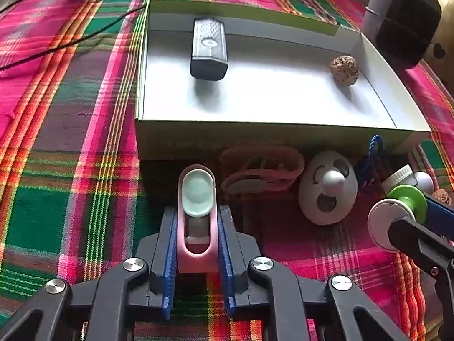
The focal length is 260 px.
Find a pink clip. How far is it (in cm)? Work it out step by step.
Position in the image: (196, 254)
Opposite edges: (177, 219), (217, 218)
Size in pixels = √((217 − 177)² + (219 − 218)²) = 40 px
Real size ≈ 1.7 cm
Depth = focal length × real size ÷ size in pixels = 260 × 1.7 ÷ 40 = 11.1 cm
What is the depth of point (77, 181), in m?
0.135
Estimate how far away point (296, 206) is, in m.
0.142
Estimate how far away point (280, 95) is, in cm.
19.5
